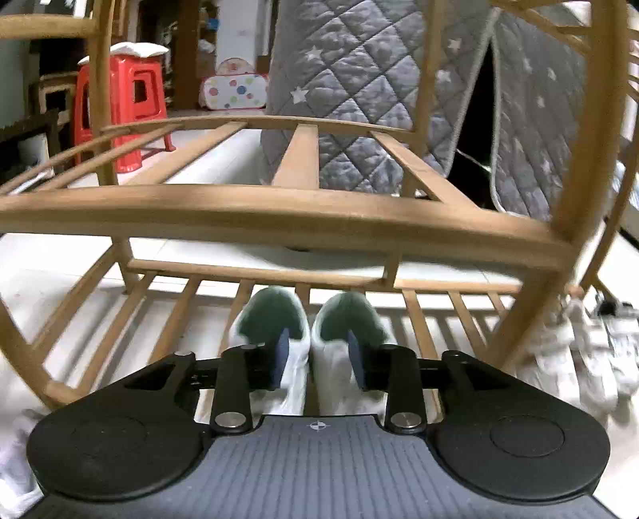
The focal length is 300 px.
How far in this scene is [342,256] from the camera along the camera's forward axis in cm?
50.1

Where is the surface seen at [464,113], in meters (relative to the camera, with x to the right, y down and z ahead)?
(0.227, -0.233, 0.384)

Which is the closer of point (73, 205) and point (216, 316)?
point (73, 205)

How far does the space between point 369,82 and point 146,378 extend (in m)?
0.405

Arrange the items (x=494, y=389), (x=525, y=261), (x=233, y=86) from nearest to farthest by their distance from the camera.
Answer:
(x=494, y=389), (x=525, y=261), (x=233, y=86)

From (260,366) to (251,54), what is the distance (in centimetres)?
472.6

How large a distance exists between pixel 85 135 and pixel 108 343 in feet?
3.356

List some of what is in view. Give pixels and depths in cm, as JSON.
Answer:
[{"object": "dotted box", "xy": [234, 90], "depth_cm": 296.0}, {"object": "red stool", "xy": [123, 116], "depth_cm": 78.9}, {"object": "wooden shoe rack", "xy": [279, 211], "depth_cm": 8.2}, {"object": "grey quilted star tent", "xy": [359, 100], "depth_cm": 35.5}]

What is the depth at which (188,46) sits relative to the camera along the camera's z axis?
2.941 m

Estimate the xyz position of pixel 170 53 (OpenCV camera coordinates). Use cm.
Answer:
(-203.7, -289.3, 301.0)

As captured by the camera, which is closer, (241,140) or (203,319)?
(203,319)

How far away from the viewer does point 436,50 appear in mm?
234

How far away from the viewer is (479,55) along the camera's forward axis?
0.332 metres

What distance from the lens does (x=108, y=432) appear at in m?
0.046

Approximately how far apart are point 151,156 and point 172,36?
3.588 meters

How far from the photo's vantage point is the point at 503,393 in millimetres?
62

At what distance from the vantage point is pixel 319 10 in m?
0.277

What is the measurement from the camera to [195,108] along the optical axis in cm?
315.5
